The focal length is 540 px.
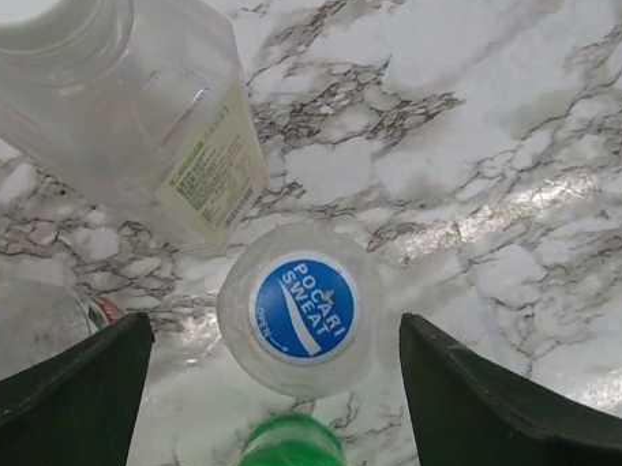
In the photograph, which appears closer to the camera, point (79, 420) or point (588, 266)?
point (79, 420)

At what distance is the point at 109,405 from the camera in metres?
0.12

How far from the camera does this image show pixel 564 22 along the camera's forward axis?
0.38 metres

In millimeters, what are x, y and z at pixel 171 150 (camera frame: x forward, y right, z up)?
(184, -48, 28)

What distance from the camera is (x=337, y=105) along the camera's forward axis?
1.188 feet

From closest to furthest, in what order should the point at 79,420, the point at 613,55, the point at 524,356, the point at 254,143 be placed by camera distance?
1. the point at 79,420
2. the point at 254,143
3. the point at 524,356
4. the point at 613,55

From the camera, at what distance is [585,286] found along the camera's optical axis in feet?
1.13

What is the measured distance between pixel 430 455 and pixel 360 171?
254mm

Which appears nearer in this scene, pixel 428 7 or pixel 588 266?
pixel 588 266

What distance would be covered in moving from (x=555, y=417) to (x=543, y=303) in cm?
28.8

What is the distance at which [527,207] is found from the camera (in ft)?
1.16

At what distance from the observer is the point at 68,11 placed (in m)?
0.13

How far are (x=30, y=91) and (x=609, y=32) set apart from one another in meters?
0.37

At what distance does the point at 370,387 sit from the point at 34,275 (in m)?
0.23

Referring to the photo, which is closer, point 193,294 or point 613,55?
point 193,294

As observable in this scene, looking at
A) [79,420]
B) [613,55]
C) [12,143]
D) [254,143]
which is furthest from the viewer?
[613,55]

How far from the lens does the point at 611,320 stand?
0.34m

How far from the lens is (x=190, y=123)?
0.603ft

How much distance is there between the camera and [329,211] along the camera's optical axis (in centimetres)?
35.0

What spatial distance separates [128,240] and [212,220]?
0.327 ft

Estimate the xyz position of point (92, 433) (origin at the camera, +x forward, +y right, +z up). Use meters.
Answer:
(0.106, -0.045, -0.041)

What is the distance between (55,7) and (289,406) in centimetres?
26.1

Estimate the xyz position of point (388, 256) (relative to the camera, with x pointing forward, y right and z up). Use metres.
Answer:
(0.345, 0.049, -0.016)
